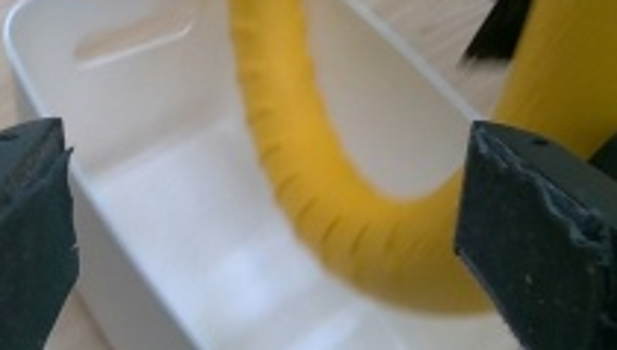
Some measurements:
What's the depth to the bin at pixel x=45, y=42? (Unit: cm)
31.0
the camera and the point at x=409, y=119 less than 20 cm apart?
nope
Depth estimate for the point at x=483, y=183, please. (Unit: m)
0.106
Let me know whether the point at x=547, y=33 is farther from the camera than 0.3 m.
nope
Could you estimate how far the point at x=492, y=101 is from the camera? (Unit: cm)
58.4
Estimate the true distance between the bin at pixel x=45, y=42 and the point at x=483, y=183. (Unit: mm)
269
